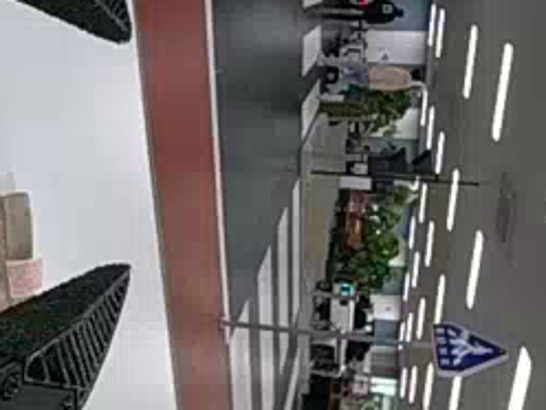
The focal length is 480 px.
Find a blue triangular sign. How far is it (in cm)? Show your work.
Position in the image: (467, 353)
Edge pixels: (434, 349), (505, 349)
Apparent size = 505 - 434 = 71 px
True size: about 48.5 cm
Depth = focal length * true size / apparent size = 480 * 48.5 / 71 = 327.9 cm
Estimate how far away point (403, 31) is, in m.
12.65
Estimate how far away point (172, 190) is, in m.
2.62
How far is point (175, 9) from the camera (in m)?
2.49
